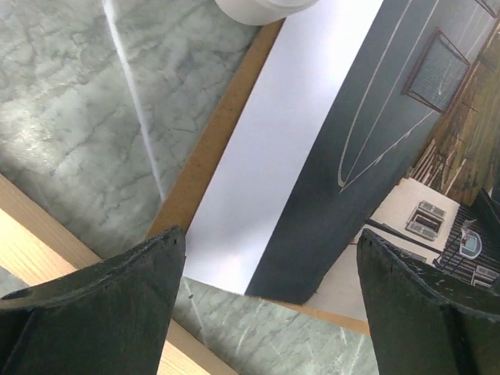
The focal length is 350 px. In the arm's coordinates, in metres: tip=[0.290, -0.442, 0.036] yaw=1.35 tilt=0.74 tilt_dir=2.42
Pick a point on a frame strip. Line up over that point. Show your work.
Frame strip: pixel (2, 227)
Spot straight below the gripper: (257, 221)
Offset right in the image: about -0.093 m
Offset up in the image: about 0.016 m
Image right, in the arm's axes = (cos(yaw), sin(yaw)) = (cos(1.35), sin(1.35)) = (0.219, 0.976)
Image up, in the arm's axes = (-sin(yaw), cos(yaw)) = (-0.976, 0.219)
Move = offset right * image right + offset up * image up = -0.093 * (0.219, 0.976) + 0.016 * (-0.976, 0.219) = (-0.036, -0.087) m
New position = tip + move = (0.290, -0.442) + (-0.036, -0.087) = (0.254, -0.529) m
Distance to move = sqrt((-0.036)^2 + (-0.087)^2) = 0.094 m
Already lined up (within 0.02 m)? 0.094 >= 0.02, so no
